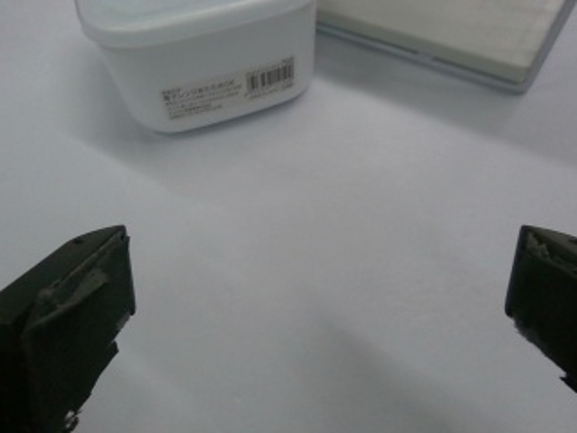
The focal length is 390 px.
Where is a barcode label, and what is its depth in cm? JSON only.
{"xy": [229, 87], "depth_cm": 19.9}
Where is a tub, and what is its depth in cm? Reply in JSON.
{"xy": [201, 55], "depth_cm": 18.0}
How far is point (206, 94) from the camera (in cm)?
19.8
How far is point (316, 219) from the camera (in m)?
0.181
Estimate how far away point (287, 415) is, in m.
0.135
